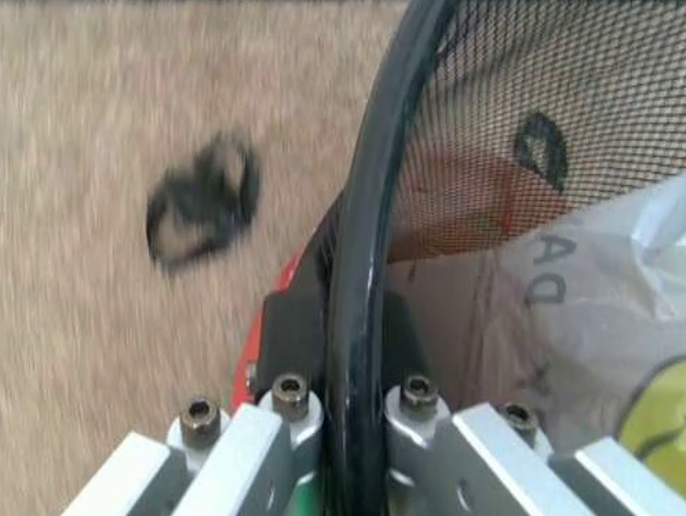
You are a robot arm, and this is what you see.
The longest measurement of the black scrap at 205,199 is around 4 inches.
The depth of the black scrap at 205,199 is 14 inches.
